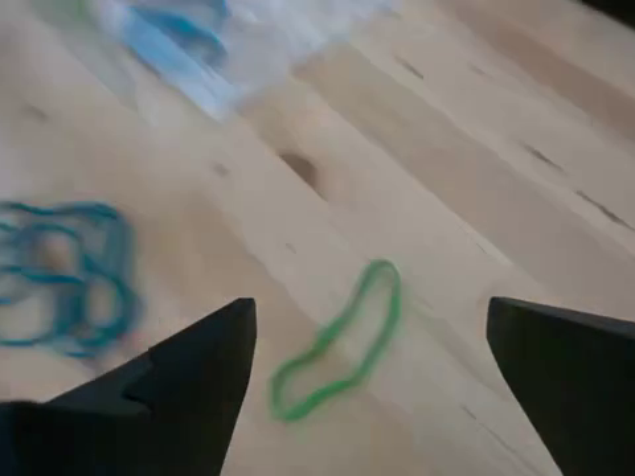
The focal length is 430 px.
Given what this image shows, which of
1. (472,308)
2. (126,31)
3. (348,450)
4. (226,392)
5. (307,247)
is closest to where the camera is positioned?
(226,392)

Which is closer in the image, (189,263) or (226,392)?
(226,392)

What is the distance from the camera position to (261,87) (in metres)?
0.261

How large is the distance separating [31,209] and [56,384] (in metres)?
0.100

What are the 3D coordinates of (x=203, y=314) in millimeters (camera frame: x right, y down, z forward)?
(-51, 34, 193)

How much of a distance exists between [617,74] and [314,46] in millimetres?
183

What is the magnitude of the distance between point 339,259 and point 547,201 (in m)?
0.106

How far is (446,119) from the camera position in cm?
23.7

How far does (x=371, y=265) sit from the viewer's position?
196mm

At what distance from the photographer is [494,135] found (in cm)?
22.9

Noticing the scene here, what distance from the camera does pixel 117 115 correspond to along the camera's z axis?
26.0 cm

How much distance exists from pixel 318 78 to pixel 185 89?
0.082 meters

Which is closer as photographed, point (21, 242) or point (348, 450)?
point (348, 450)

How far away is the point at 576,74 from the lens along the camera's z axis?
246 mm

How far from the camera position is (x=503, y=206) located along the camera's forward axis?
0.678ft

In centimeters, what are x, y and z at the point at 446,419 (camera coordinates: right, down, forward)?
(5.0, 7.0, 16.3)

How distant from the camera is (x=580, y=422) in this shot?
2.82 inches
